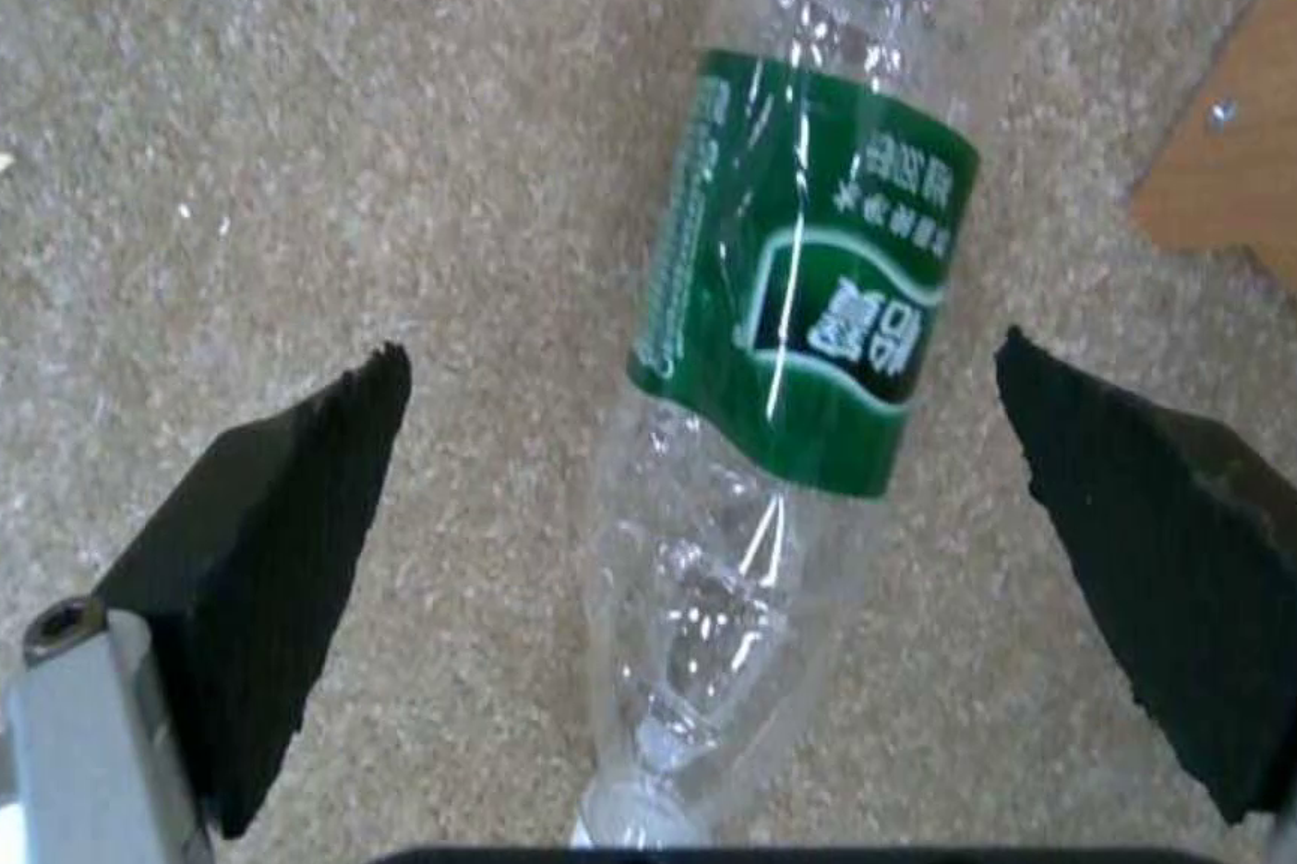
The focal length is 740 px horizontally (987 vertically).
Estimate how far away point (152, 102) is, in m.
0.185
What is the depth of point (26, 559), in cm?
19.4
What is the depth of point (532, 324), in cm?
19.5
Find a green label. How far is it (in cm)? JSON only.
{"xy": [821, 195], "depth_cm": 13.4}
